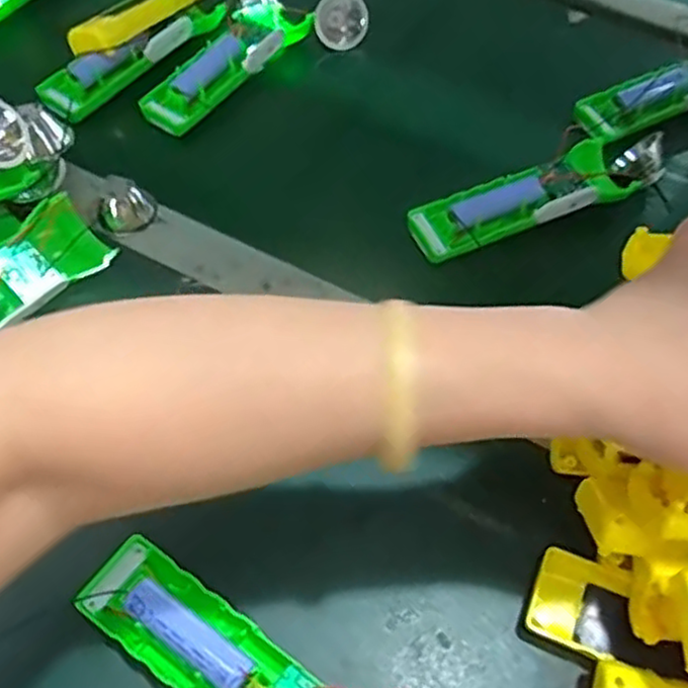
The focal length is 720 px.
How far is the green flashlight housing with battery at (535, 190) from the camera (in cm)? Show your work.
Endpoints: (411, 236), (662, 146)
Physical size ~ 18.8 cm
Size in pixels = sqrt((662 - 411)**2 + (236 - 146)**2) = 267 px
Distance = focal length * physical size / size in pixels = 720 * 18.8 / 267 = 50.7 cm
